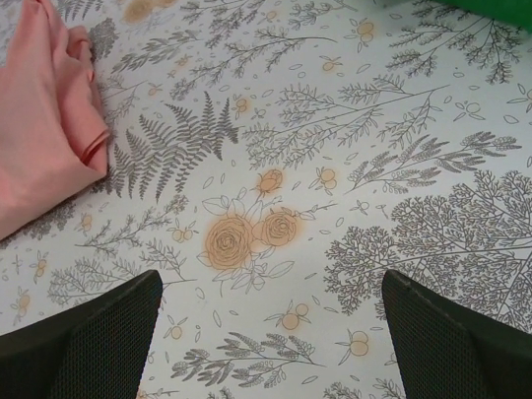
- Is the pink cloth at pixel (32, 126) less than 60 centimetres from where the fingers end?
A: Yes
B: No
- A: Yes
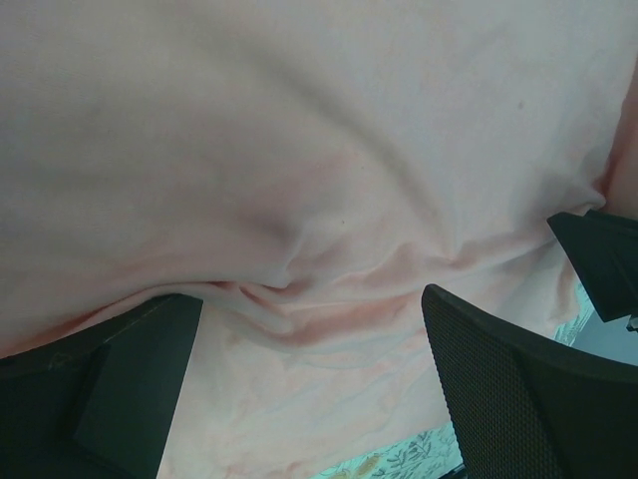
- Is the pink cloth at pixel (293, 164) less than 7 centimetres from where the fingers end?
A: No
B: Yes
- B: Yes
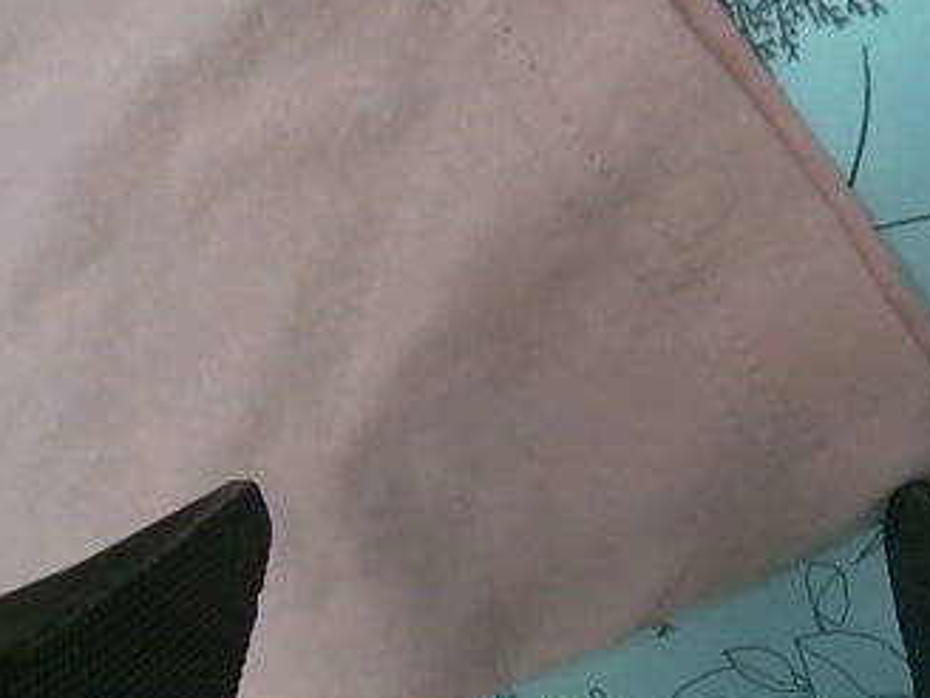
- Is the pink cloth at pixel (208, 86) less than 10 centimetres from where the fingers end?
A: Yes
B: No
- A: Yes
